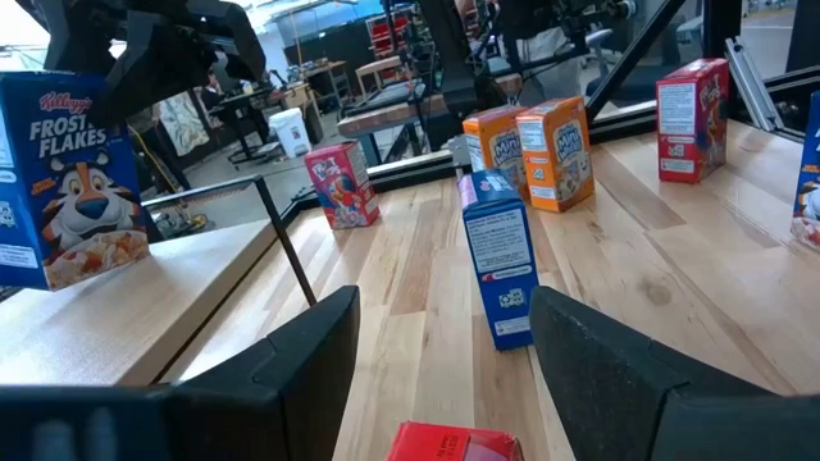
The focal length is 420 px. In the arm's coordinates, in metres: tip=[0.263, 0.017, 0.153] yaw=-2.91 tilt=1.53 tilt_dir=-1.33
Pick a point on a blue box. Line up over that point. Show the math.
Blue box: at (493, 210)
Spot straight below the gripper: (485, 420)
Offset right in the picture ≈ 0.033 m
Offset up in the picture ≈ 0.165 m
Picture right, in the arm's axes = (cos(yaw), sin(yaw)) = (cos(-2.91), sin(-2.91)) = (-0.973, -0.230)
Picture up, in the arm's axes = (-sin(yaw), cos(yaw)) = (0.230, -0.973)
Move = offset right * picture right + offset up * picture up = 0.033 * (-0.973, -0.230) + 0.165 * (0.230, -0.973) = (0.006, -0.168) m
Target = tip + move = (0.263, 0.017) + (0.006, -0.168) = (0.269, -0.151) m
Distance to move = sqrt(0.006^2 + (-0.168)^2) = 0.168 m
Already lined up (within 0.02 m)? 0.168 >= 0.02, so no
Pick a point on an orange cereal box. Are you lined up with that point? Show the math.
Orange cereal box: at (554, 132)
Spot straight below the gripper: (485, 420)
Offset right in the picture ≈ 0.140 m
Offset up in the picture ≈ 0.384 m
Picture right, in the arm's axes = (cos(yaw), sin(yaw)) = (cos(-2.91), sin(-2.91)) = (-0.973, -0.230)
Picture up, in the arm's axes = (-sin(yaw), cos(yaw)) = (0.230, -0.973)
Move = offset right * picture right + offset up * picture up = 0.140 * (-0.973, -0.230) + 0.384 * (0.230, -0.973) = (-0.048, -0.406) m
Target = tip + move = (0.263, 0.017) + (-0.048, -0.406) = (0.215, -0.389) m
Distance to move = sqrt((-0.048)^2 + (-0.406)^2) = 0.409 m
Lined up (within 0.02 m)? 0.409 >= 0.02, so no
